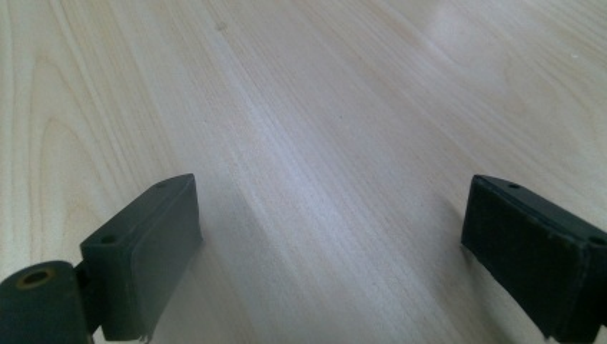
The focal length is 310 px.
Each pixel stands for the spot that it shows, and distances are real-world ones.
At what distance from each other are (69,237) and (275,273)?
0.256 feet

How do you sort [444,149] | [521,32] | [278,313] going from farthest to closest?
[521,32] → [444,149] → [278,313]

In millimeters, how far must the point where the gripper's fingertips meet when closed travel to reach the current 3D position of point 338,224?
12

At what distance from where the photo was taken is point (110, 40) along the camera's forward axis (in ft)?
0.535

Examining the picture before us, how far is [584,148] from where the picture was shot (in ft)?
0.402

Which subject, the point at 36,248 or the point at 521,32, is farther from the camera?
the point at 521,32

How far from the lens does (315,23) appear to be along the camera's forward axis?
16.5 cm

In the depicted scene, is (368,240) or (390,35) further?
(390,35)

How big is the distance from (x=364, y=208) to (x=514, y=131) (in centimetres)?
7.3

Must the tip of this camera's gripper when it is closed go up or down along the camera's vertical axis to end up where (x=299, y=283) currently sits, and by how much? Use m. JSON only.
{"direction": "down", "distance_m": 0.029}

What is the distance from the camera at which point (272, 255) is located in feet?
0.359

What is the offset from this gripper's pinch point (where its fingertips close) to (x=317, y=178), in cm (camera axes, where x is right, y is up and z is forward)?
(-0.3, 0.6, 1.0)

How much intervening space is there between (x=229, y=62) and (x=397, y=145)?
91mm

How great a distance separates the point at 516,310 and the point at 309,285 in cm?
6.6

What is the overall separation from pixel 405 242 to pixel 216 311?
6.8 centimetres

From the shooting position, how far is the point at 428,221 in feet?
0.371

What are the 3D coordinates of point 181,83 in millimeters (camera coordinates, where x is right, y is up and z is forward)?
(-58, 43, 149)

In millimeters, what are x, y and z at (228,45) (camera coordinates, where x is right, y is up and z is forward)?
(-38, 66, 161)

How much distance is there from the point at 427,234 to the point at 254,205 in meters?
0.064

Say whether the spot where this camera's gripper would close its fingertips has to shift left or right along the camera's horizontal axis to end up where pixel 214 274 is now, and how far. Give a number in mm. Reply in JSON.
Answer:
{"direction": "left", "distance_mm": 39}

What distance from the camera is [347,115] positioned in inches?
5.41

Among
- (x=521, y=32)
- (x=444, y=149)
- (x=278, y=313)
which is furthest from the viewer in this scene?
(x=521, y=32)

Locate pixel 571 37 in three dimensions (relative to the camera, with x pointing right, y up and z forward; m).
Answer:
(0.134, 0.067, 0.153)

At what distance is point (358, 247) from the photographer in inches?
4.30

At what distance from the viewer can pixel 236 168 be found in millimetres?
127

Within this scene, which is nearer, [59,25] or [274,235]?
[274,235]

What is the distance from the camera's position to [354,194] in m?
0.119
